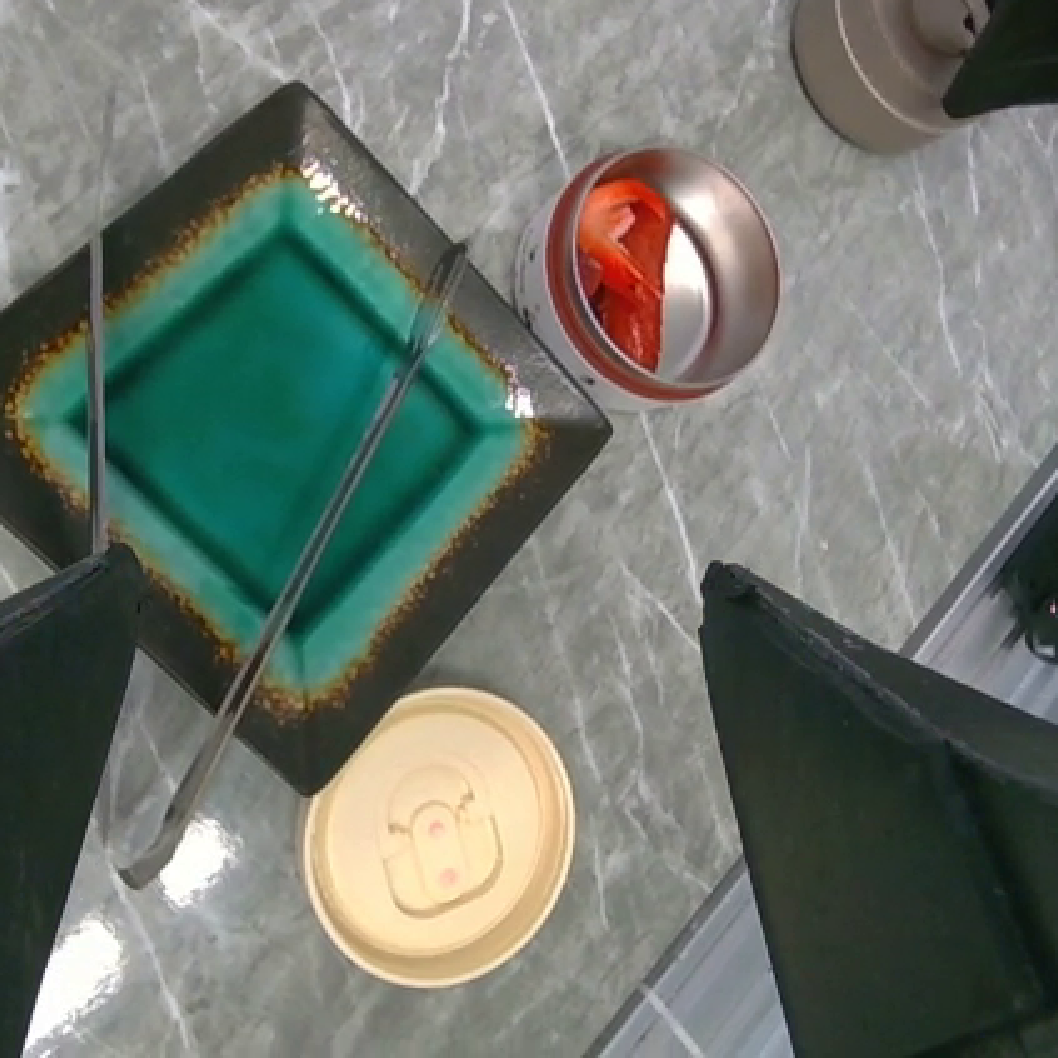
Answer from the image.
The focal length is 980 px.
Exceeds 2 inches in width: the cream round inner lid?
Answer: Yes
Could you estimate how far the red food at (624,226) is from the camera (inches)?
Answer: 17.5
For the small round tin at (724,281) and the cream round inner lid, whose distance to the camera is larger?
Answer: small round tin
